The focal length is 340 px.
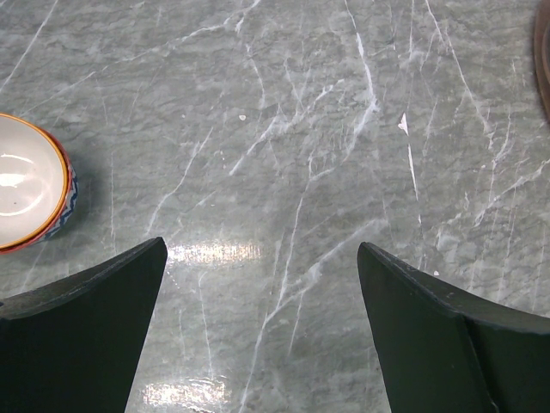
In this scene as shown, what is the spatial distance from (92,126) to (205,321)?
23.9cm

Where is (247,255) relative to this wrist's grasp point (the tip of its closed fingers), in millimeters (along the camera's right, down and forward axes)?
(-20, 28, 183)

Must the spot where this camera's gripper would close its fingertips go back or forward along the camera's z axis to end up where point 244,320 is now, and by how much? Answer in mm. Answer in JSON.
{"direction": "forward", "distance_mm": 169}

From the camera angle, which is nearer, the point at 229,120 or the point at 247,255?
the point at 247,255

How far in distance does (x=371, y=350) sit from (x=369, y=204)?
0.142 meters

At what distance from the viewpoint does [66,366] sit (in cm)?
8.1

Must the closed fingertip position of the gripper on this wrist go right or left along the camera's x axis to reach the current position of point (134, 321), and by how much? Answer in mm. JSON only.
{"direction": "left", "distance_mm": 44}

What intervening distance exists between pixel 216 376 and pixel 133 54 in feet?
1.162

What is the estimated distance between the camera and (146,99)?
1.209 ft

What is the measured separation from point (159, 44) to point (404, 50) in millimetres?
285

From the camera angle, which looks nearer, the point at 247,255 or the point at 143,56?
the point at 247,255

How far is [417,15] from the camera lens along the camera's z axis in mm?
402

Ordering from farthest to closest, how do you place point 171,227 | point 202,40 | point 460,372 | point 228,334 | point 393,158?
1. point 202,40
2. point 393,158
3. point 171,227
4. point 228,334
5. point 460,372

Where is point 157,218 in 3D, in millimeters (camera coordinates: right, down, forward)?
(-117, 9, 339)

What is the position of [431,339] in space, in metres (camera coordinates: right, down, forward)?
(0.038, 0.031, 0.079)

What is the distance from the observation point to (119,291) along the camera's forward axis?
10.7cm

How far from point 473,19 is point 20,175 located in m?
0.527

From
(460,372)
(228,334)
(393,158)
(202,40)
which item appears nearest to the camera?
(460,372)

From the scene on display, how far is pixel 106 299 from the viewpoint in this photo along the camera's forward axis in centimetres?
9.9

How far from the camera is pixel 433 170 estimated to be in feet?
1.172

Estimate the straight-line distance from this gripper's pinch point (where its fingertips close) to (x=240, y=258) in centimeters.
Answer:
18.7

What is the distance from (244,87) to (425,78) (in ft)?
0.681

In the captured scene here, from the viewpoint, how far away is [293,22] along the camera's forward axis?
0.396 m

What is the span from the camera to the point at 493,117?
37.4cm

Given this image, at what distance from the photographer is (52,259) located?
1.072 feet

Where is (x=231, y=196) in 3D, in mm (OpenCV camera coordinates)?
(-43, -12, 346)

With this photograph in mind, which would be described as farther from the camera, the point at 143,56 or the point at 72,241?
the point at 143,56
